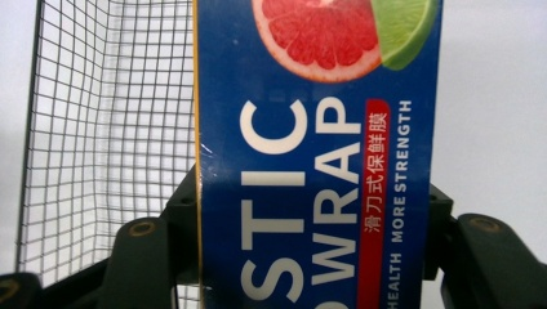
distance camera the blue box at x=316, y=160 6.1 cm
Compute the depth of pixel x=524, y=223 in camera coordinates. 22.4 cm
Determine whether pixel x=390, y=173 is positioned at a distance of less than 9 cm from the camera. Yes
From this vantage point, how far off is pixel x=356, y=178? 6.1 cm
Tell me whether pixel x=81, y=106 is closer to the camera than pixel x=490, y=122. No
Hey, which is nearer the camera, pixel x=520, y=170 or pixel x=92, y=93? Pixel x=520, y=170
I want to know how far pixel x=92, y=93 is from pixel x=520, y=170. 38.4 cm
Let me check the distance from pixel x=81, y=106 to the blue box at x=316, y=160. 28.9 cm
